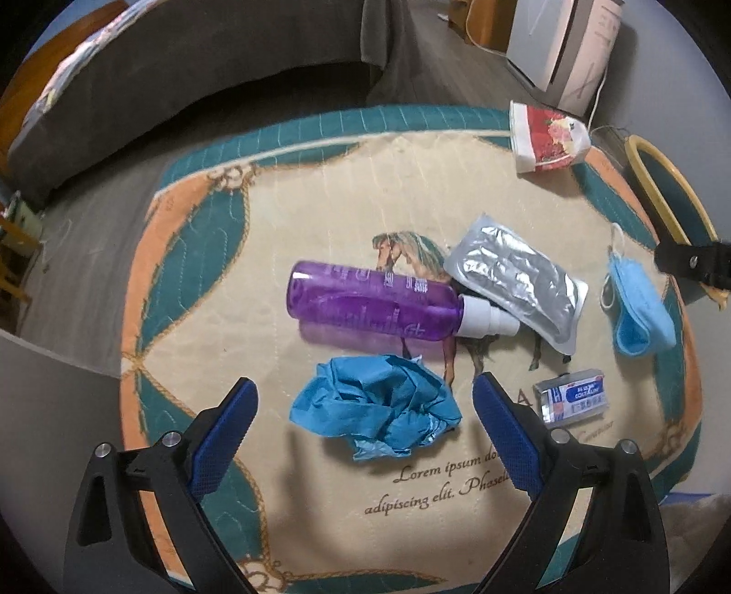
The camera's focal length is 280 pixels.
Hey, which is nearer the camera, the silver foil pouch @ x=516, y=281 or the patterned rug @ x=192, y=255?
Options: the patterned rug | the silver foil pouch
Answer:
the silver foil pouch
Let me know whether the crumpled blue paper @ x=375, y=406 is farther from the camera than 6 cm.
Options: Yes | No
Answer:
Yes
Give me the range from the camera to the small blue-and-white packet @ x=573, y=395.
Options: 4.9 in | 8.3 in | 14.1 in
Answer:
4.9 in
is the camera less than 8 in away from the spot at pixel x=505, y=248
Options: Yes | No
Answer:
Yes
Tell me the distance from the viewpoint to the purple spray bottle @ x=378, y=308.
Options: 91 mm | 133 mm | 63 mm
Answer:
133 mm
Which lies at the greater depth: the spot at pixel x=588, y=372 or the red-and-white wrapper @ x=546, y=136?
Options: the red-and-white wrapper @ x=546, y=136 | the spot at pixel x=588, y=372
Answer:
the red-and-white wrapper @ x=546, y=136
